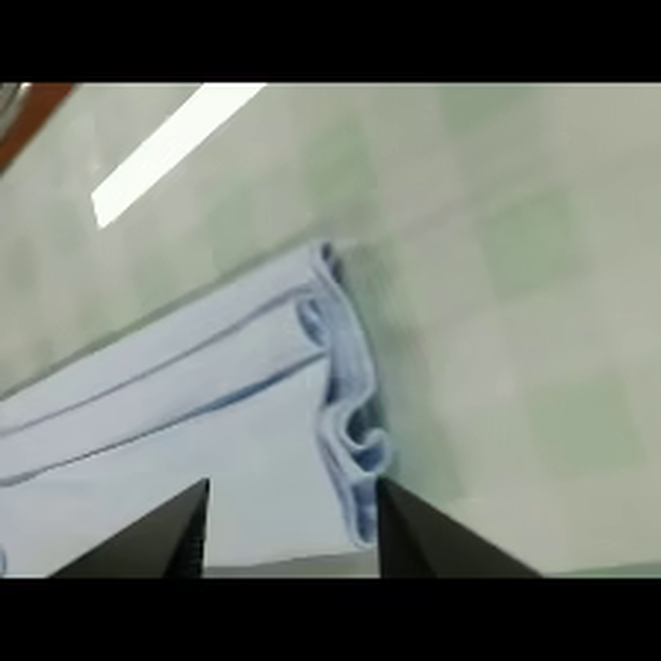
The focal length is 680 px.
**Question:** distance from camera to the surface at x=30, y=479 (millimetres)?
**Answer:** 584

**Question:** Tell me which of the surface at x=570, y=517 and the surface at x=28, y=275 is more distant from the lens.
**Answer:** surface at x=28, y=275

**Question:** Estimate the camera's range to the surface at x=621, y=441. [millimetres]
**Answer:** 269

